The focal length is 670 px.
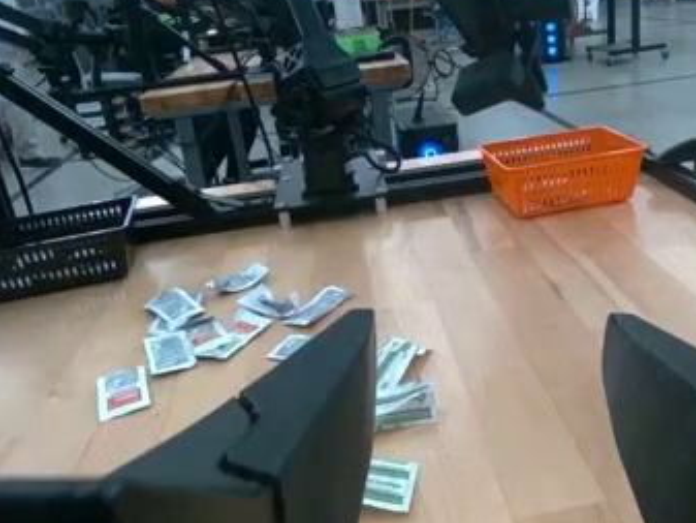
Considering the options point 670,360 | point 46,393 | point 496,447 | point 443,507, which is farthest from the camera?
point 46,393

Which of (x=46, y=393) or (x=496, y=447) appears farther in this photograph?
(x=46, y=393)

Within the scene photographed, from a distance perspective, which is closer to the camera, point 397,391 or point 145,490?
point 145,490

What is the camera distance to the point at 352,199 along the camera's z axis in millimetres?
752

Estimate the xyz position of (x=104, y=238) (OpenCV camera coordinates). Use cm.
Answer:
(-22.9, -2.2, 66.8)

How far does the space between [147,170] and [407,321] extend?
1.292ft

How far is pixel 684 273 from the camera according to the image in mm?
509

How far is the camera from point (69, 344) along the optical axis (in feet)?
1.853

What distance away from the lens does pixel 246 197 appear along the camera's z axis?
81.5 centimetres

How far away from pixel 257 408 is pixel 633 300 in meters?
0.468

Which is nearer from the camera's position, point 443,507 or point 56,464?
point 443,507

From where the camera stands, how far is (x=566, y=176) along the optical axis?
2.163 ft

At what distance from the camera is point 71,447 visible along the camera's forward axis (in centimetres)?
42.9

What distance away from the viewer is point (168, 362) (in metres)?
0.506

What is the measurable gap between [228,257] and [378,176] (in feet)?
0.688

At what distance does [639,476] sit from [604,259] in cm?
50.2

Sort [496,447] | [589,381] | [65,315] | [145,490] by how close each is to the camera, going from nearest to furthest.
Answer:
[145,490]
[496,447]
[589,381]
[65,315]

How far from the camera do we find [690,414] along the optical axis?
73 mm

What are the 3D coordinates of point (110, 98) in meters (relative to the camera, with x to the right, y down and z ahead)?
(-0.767, -0.535, 2.272)

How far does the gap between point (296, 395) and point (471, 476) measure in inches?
11.64

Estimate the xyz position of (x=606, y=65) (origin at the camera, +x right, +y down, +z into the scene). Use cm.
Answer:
(175.1, -133.2, 434.4)

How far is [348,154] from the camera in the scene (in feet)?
2.483

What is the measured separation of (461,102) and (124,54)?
2.097 meters
